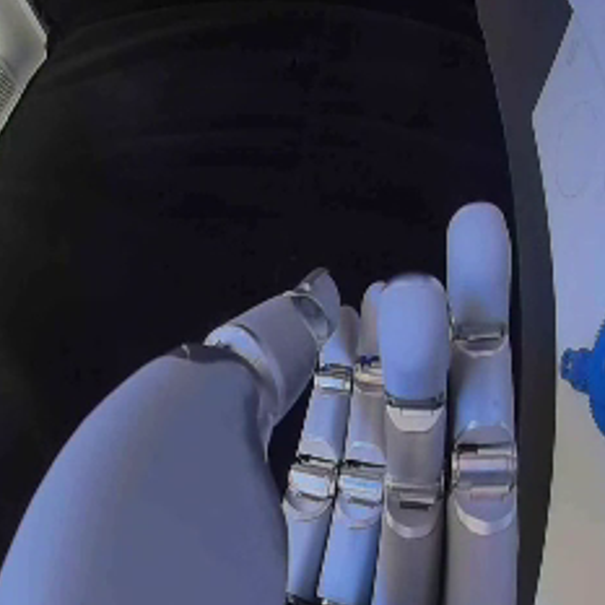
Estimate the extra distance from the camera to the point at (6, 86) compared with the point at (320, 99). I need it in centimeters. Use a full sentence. Measured from the camera, the point at (6, 86) sits behind the point at (320, 99) by 30.0 centimetres.
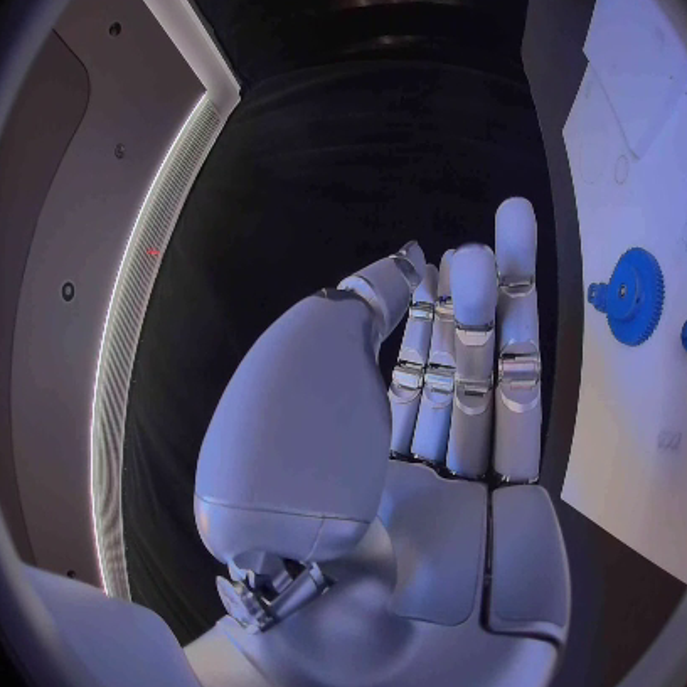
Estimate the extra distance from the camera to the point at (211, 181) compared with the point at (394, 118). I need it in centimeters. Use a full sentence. Measured from the camera, the point at (211, 181) sits behind the point at (394, 118) by 38.9 centimetres.
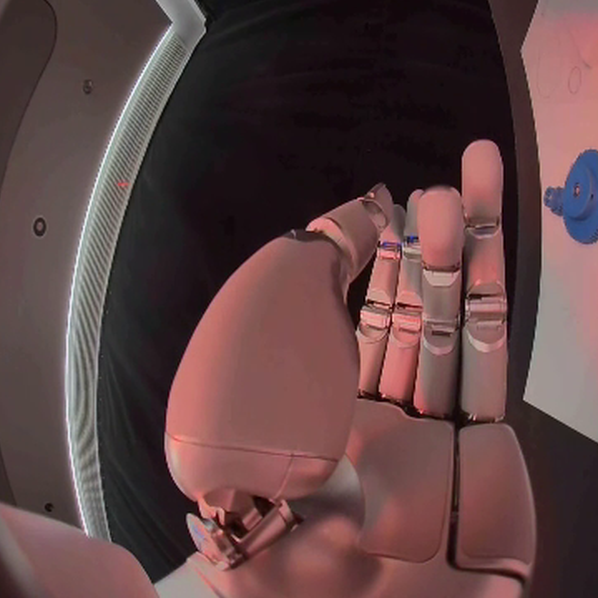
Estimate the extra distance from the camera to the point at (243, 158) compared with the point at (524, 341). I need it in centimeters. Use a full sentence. Measured from the camera, the point at (243, 158) sits behind the point at (524, 341) by 59.7 centimetres.
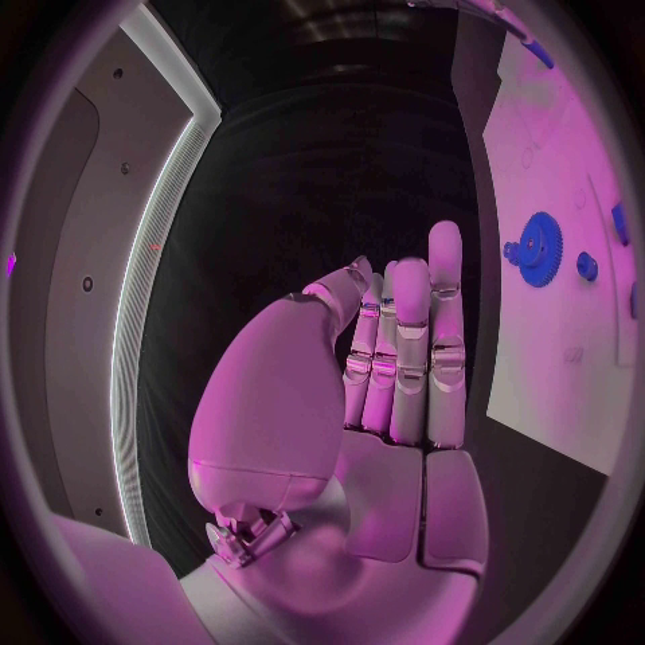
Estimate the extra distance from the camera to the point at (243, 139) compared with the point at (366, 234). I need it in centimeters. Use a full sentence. Measured from the camera, the point at (243, 139) sits behind the point at (366, 234) by 30.4 centimetres.
